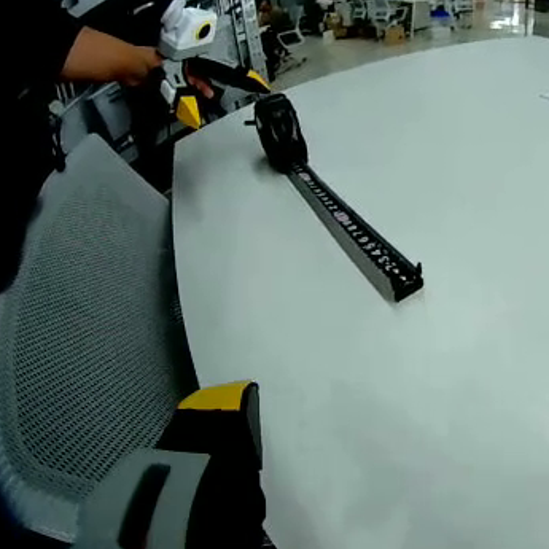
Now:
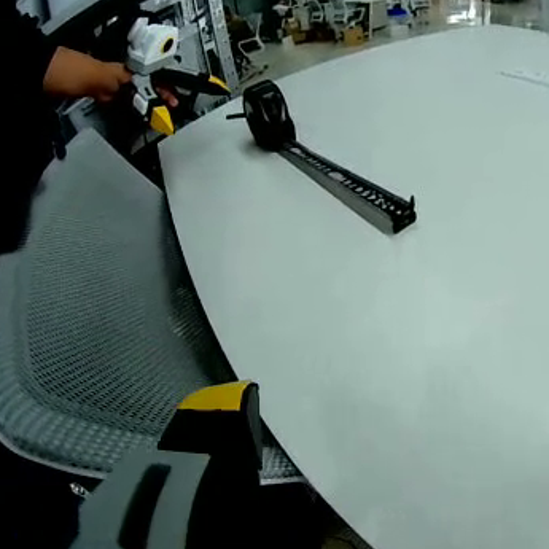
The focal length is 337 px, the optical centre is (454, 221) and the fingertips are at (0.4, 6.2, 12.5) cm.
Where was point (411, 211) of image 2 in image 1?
[417, 277]
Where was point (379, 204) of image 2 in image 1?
[383, 263]
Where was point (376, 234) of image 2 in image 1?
[376, 298]
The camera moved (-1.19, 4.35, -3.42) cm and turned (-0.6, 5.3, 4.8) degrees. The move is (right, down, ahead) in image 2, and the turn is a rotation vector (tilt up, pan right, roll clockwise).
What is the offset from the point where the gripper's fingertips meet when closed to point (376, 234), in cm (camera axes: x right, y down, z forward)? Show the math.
Same point in image 1: (376, 298)
Lens distortion: small
Without the rotation = (376, 298) rotated by (0.6, -5.3, -4.8) degrees = (349, 304)
Shift in y = 304 - 234 = 70 px
Pixels from centre = 304 - 221 = 83 px
Depth = (focal length · move down - pixels from centre · move ahead) / shift = (337 · 4.35 - 83 · (-3.42)) / 70 = (1465.95 - (-283.86)) / 70 = 1749.81 / 70 = 25.0 cm
Right of the camera = (x - centre x) · depth / focal length = (376 - 454) · 25.0 / 337 = -5.8 cm
Down from the camera = (y - centre y) · depth / focal length = (234 - 221) · 25.0 / 337 = 1.0 cm
From the fingertips = (right, down, depth) - fingertips = (-5.8, 1.0, 25.0) - (0.4, 6.2, 12.5) = (-6.2, -5.2, 12.5) cm
If I closed now, would that point be between the fingertips? no
